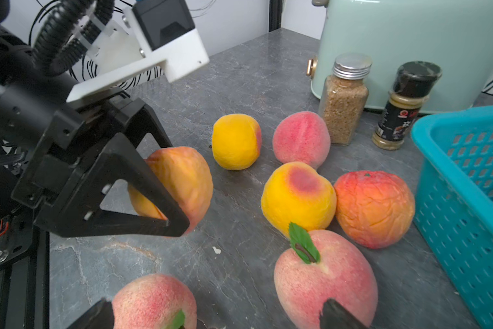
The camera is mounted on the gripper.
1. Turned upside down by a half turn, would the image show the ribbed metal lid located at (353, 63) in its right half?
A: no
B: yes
A: no
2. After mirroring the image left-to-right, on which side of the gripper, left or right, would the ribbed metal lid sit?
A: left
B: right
A: left
